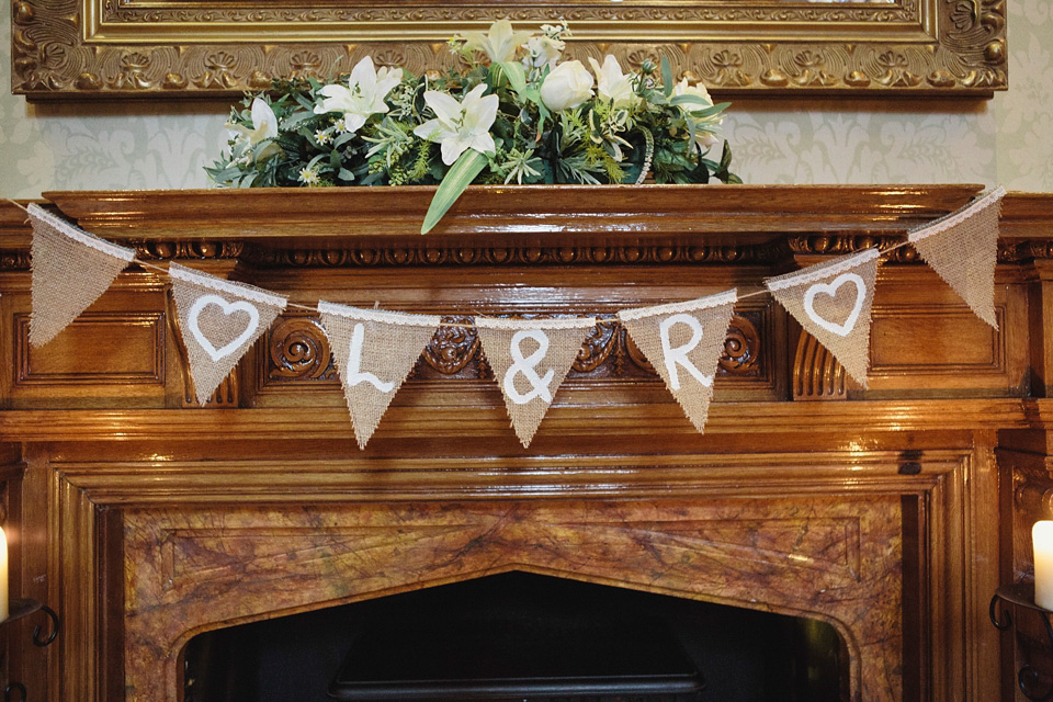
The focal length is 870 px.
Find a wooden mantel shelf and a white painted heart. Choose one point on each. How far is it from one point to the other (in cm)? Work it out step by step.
Wooden mantel shelf: pixel (498, 211), depth ≈ 136.6 cm
White painted heart: pixel (227, 312), depth ≈ 134.2 cm
Gap in the image plane ≈ 44.6 cm
Depth gap = 136.6 − 134.2 = 2.4 cm
Straight-line distance = √(gap in the image plane² + depth gap²) = √(44.6² + 2.4²) = 44.7 cm
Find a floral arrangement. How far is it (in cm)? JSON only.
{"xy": [478, 125], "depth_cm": 138.5}
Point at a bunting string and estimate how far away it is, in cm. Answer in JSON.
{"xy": [508, 341], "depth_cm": 135.9}
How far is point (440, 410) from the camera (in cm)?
149.8
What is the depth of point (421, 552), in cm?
159.8
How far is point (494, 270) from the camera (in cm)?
152.1
